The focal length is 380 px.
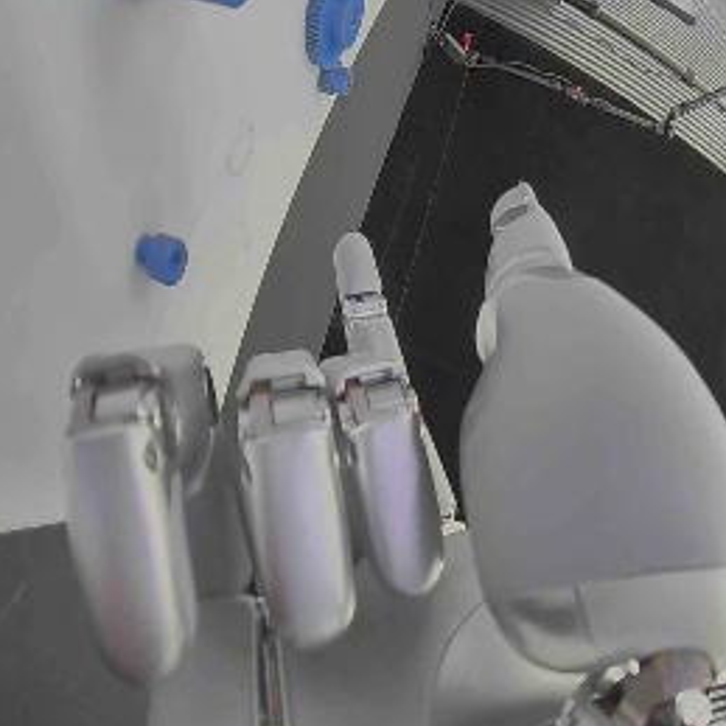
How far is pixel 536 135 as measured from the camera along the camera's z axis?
3.105 feet

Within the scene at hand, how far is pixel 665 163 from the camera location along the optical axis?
89.9 centimetres

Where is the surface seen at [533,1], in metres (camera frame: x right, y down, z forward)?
(0.487, -0.921, 0.883)

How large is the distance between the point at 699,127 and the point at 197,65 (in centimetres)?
168.2

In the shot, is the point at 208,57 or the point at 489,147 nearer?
the point at 208,57

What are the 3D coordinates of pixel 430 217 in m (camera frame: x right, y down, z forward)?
(0.176, -0.317, 0.987)

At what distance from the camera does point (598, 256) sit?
0.930m

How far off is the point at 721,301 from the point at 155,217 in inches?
58.39

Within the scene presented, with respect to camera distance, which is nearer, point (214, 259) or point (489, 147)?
point (214, 259)

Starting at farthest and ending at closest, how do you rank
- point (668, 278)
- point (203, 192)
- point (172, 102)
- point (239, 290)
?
1. point (668, 278)
2. point (239, 290)
3. point (203, 192)
4. point (172, 102)

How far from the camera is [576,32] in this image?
884 mm

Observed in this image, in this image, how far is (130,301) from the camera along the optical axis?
0.443 ft

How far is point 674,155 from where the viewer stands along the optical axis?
89.5 centimetres

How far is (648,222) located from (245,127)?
1.213m

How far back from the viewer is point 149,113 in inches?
4.37

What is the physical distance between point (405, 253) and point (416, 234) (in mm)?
53

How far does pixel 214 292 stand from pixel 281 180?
94 millimetres

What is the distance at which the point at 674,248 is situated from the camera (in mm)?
900

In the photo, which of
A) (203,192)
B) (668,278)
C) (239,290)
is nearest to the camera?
(203,192)

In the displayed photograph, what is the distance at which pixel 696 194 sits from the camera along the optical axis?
88.9 centimetres

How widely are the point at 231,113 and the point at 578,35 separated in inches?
49.91

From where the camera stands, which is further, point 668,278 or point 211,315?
point 668,278

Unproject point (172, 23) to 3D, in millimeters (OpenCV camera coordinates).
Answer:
(-70, -85, 102)
